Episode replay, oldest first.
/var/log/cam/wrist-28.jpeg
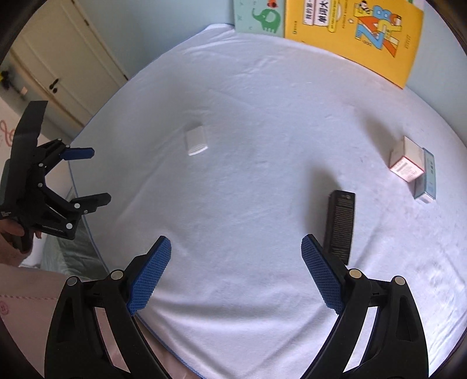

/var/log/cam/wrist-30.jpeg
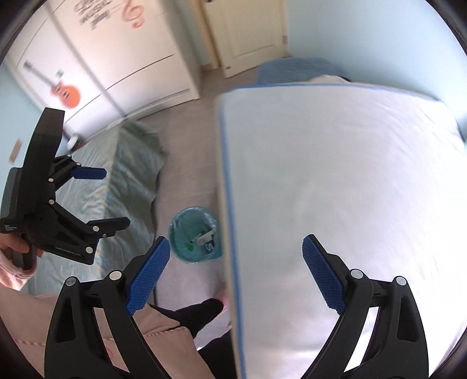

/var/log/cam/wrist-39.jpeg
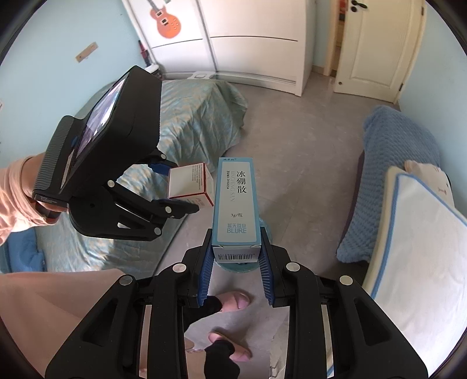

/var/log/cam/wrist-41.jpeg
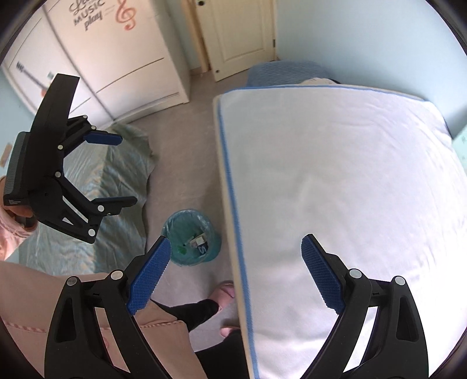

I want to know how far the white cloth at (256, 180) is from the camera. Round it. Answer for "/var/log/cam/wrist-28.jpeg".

The white cloth at (256, 180) sits 0.21 m from the camera.

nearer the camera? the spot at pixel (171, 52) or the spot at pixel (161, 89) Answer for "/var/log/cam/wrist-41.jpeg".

Comparing the spot at pixel (171, 52) with the spot at pixel (161, 89), the nearer to the camera is the spot at pixel (171, 52).

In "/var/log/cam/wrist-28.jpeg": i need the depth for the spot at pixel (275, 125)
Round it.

The spot at pixel (275, 125) is at a depth of 0.24 m.

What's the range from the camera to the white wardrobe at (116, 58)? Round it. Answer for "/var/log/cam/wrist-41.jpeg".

The white wardrobe at (116, 58) has a depth from the camera of 0.88 m.

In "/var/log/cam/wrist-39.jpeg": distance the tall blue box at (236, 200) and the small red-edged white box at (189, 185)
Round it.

The real-world distance between the tall blue box at (236, 200) and the small red-edged white box at (189, 185) is approximately 0.08 m.

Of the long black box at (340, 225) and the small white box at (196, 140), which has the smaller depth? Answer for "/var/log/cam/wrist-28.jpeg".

Measured from the camera, the closer of the long black box at (340, 225) and the small white box at (196, 140) is the long black box.

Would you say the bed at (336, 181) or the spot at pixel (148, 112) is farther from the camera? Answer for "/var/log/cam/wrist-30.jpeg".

Ranking the bed at (336, 181) and the spot at pixel (148, 112) by depth, the farther comes out as the spot at pixel (148, 112).

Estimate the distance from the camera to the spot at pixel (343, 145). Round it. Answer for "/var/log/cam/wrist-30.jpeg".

The spot at pixel (343, 145) sits 0.21 m from the camera.

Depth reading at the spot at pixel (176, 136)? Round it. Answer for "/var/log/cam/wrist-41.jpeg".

The estimated depth of the spot at pixel (176, 136) from the camera is 1.28 m.

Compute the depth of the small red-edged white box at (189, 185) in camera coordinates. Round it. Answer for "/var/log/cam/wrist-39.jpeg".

The depth at the small red-edged white box at (189, 185) is 0.18 m.

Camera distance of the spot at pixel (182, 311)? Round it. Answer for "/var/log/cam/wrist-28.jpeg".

In camera coordinates, the spot at pixel (182, 311) has a depth of 0.17 m.

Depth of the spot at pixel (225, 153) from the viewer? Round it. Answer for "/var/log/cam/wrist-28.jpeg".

The spot at pixel (225, 153) is at a depth of 0.23 m.

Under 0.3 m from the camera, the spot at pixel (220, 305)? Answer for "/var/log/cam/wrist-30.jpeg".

No

